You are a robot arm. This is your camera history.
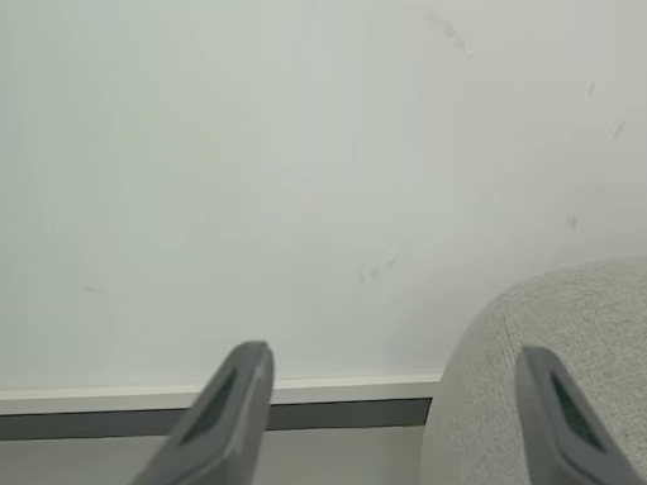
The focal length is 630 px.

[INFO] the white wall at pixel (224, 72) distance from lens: 55.2 centimeters
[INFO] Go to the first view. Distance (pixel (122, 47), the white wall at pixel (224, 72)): 8.3 centimeters
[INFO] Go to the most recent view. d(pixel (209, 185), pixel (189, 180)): 1.8 centimeters
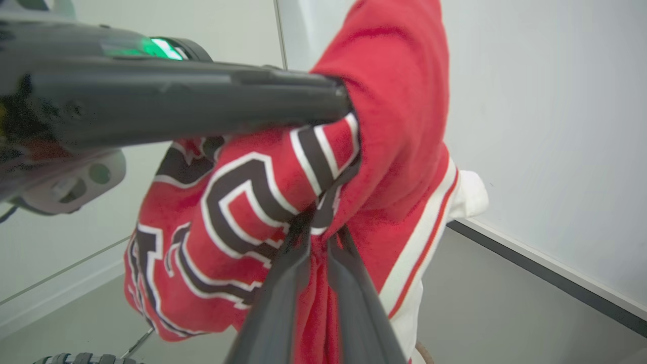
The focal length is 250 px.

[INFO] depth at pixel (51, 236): 52.1 centimeters
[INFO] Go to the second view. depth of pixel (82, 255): 57.3 centimeters
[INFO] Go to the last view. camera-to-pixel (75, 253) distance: 56.2 centimeters
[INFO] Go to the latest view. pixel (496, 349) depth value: 50.5 centimeters
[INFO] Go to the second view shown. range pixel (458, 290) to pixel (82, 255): 93.8 centimeters
